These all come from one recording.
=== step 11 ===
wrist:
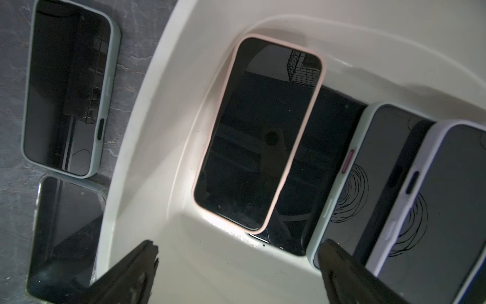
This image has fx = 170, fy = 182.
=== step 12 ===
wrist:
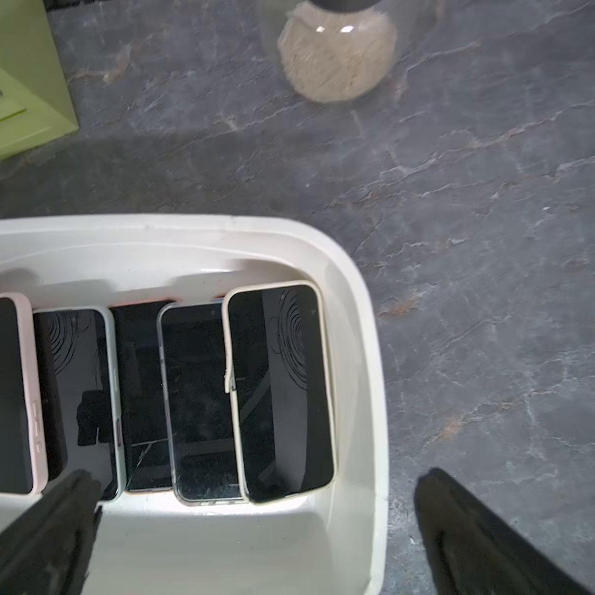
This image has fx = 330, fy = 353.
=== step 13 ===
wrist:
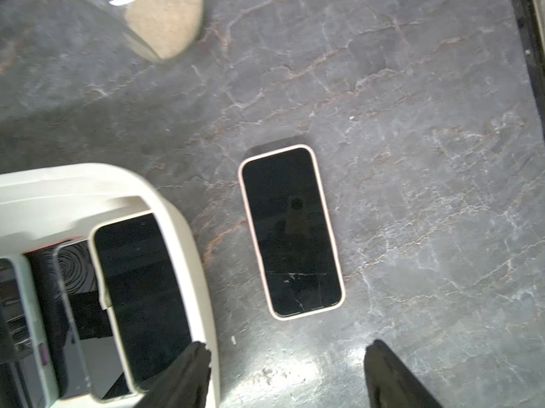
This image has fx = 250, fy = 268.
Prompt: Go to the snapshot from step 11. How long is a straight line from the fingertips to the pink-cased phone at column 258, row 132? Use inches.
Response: 3.3 inches

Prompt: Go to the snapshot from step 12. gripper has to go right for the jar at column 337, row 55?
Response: yes

